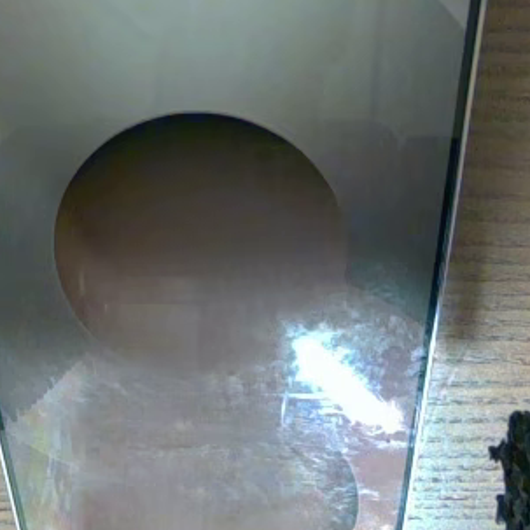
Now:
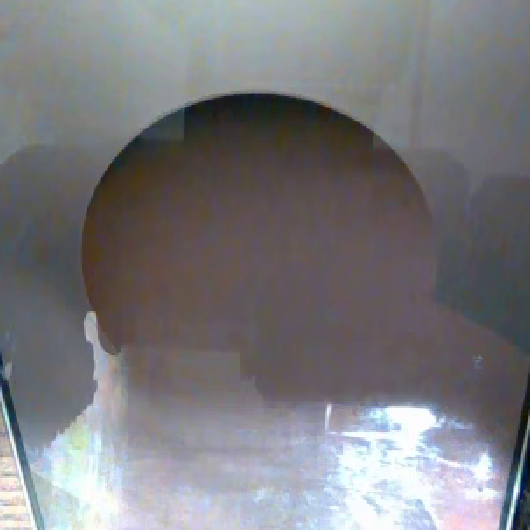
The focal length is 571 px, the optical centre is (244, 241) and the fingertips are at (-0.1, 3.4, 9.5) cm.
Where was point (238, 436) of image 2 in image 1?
[187, 398]
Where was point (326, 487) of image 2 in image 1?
[261, 441]
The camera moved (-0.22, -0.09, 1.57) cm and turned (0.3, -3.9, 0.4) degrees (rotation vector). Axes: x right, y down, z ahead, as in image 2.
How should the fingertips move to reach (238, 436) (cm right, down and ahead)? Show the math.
Same point in image 1: (187, 398)
Lens distortion: small
Corrected for the turn = (187, 398) rotated by (-0.3, 3.9, -0.4) degrees = (227, 401)
Shift in y = 401 − 436 = -35 px
Pixels from centre = 401 − 241 = 160 px
Depth = (focal length × move down − pixels from centre × move ahead) / shift = (571 × (-0.09) − 160 × 1.57) / (-35) = (-51.39 − 251.2) / (-35) = -302.59 / (-35) = 8.6 cm
Right of the camera = (x − centre x) × depth / focal length = (238 − 244) × 8.6 / 571 = -0.1 cm
Down from the camera = (y − centre y) × depth / focal length = (436 − 241) × 8.6 / 571 = 2.9 cm
From the fingertips = (right, down, depth) − fingertips = (-0.1, 2.9, 8.6) − (-0.1, 3.4, 9.5) = (0.0, -0.5, -0.9) cm
Between the fingers? yes
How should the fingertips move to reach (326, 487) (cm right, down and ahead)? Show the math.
Same point in image 1: (261, 441)
Lens distortion: small
Corrected for the turn = (261, 441) rotated by (-0.3, 3.9, -0.4) degrees = (302, 445)
Shift in y = 445 − 487 = -42 px
Pixels from centre = 445 − 241 = 204 px
Depth = (focal length × move down − pixels from centre × move ahead) / shift = (571 × (-0.09) − 204 × 1.57) / (-42) = (-51.39 − 320.28) / (-42) = -371.67 / (-42) = 8.8 cm
Right of the camera = (x − centre x) × depth / focal length = (326 − 244) × 8.8 / 571 = 1.3 cm
Down from the camera = (y − centre y) × depth / focal length = (487 − 241) × 8.8 / 571 = 3.8 cm
From the fingertips = (right, down, depth) − fingertips = (1.3, 3.8, 8.8) − (-0.1, 3.4, 9.5) = (1.4, 0.4, -0.7) cm
Between the fingers? yes
